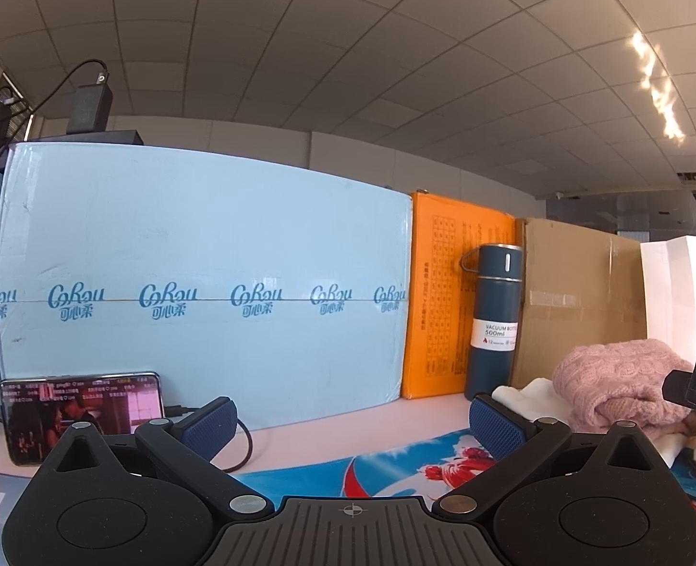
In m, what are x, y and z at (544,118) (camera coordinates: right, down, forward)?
(1.919, -1.670, 2.892)

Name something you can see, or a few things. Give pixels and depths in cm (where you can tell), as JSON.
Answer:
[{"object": "light blue box", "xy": [200, 289], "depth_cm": 30.1}, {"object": "printed blue mat", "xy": [392, 467], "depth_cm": 27.7}, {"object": "pale pink tabletop", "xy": [305, 443], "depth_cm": 32.1}, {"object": "phone", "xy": [82, 416]}]

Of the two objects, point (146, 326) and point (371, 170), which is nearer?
point (146, 326)

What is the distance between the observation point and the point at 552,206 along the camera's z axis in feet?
17.337

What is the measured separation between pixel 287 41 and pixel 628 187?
191.83 inches

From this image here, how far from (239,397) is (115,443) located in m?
0.256

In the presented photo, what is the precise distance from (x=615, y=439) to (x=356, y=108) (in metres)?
3.759

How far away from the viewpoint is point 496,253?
17.30 inches

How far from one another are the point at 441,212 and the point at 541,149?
4121 mm

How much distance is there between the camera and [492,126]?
3.331 metres

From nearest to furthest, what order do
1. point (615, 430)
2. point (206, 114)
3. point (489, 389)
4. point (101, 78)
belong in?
point (615, 430), point (101, 78), point (489, 389), point (206, 114)

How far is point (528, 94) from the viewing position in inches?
100.72

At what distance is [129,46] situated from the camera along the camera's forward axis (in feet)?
6.293

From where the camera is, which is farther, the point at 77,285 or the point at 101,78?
the point at 101,78

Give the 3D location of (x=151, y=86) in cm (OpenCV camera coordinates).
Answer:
(-182.8, -188.1, 262.2)

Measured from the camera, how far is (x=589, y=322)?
508mm

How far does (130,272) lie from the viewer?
0.263m

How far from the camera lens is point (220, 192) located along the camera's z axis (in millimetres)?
309
